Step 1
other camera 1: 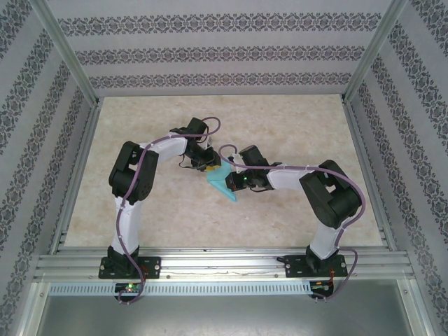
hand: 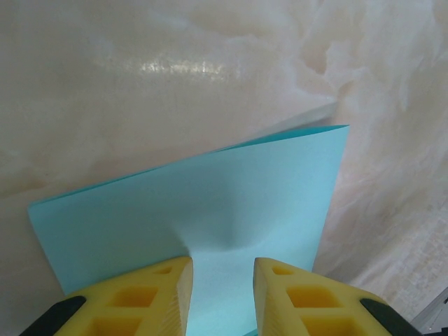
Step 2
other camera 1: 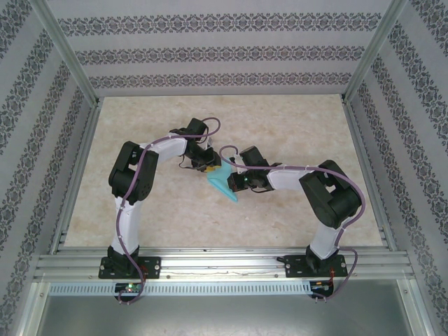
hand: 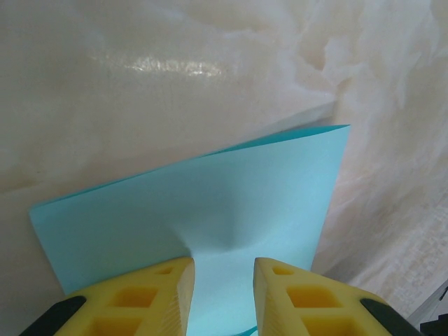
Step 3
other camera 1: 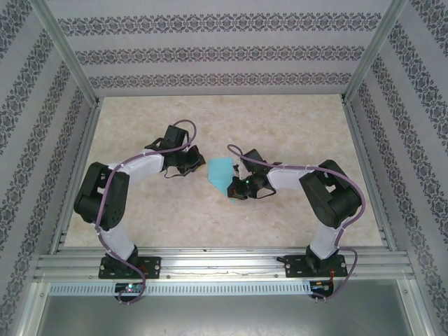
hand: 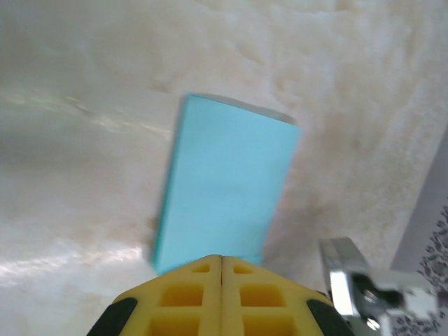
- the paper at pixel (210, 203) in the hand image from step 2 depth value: 3.3 inches
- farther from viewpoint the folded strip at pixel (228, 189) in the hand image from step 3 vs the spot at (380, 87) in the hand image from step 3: The spot at (380, 87) in the hand image from step 3
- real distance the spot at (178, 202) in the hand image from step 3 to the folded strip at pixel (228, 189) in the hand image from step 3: 1.4 inches
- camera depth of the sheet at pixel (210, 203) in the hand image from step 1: 3.4 inches
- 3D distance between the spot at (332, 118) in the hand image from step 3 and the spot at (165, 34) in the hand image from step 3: 6.7 inches
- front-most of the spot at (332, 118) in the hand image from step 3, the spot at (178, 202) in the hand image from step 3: The spot at (178, 202) in the hand image from step 3
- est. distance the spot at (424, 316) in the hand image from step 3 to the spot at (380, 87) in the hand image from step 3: 8.6 inches
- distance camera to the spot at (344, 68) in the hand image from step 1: 3.7 inches
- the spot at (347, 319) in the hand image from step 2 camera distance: 2.3 inches
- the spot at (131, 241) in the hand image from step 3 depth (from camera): 5.5 inches
